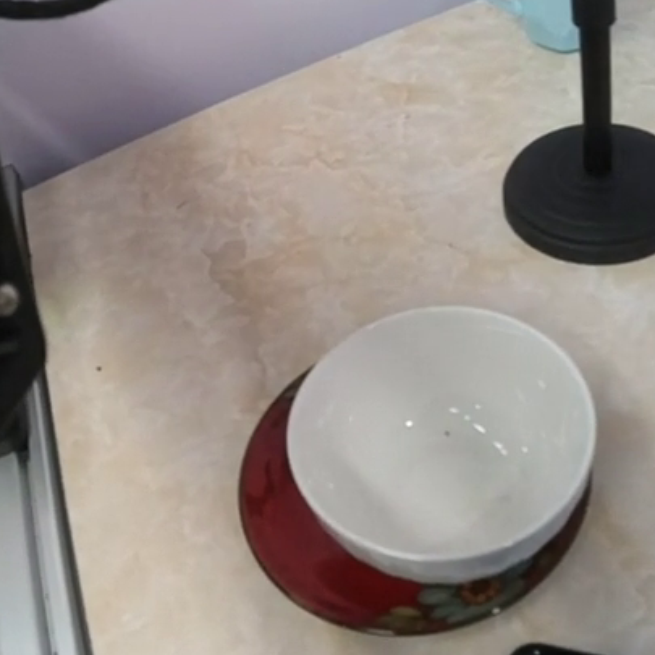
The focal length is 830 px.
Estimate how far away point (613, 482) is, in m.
0.34
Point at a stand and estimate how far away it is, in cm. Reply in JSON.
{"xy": [597, 191], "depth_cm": 43.7}
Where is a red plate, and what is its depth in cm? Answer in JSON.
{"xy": [306, 563], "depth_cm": 34.3}
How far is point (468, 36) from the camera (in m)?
0.61
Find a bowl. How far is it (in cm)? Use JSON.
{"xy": [443, 426], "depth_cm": 35.6}
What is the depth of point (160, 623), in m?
0.37
